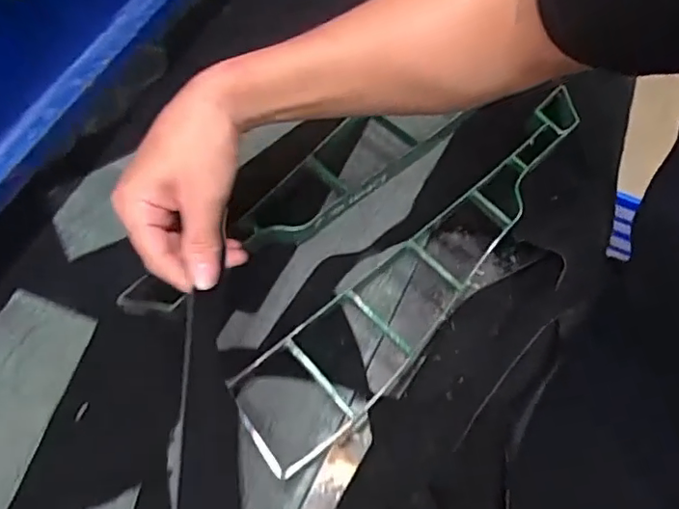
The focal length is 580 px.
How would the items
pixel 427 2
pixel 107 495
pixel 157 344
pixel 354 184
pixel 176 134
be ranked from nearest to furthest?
pixel 176 134 < pixel 427 2 < pixel 107 495 < pixel 157 344 < pixel 354 184

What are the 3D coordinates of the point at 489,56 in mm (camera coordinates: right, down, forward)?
(107, -142, 417)

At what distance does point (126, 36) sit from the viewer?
20.74 inches

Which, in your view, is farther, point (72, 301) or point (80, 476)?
point (72, 301)

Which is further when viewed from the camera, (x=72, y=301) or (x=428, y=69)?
(x=72, y=301)

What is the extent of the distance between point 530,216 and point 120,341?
1.319 ft

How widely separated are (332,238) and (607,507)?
1.141 ft

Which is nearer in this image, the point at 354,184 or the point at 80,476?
the point at 80,476

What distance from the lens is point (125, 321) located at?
0.52 metres

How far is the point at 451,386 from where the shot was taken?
524 millimetres

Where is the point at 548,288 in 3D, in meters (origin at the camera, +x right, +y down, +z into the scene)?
(0.187, 0.031, 0.523)

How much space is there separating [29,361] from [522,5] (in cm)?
47.9

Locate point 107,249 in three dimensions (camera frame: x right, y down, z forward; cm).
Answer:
(-21.6, -0.5, 54.4)

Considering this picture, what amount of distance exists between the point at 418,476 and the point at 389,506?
3.5 cm

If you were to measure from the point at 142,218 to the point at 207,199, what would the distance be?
0.04 meters

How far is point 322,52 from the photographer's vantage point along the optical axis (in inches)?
15.94

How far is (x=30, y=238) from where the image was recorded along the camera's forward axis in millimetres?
563

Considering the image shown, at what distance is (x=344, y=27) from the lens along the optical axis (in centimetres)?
40.4

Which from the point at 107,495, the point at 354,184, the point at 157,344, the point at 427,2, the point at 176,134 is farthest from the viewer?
the point at 354,184

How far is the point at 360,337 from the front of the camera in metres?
0.54

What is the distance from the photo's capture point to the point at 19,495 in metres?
0.46

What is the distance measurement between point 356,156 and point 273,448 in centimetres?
29.9

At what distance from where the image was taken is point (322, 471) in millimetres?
504
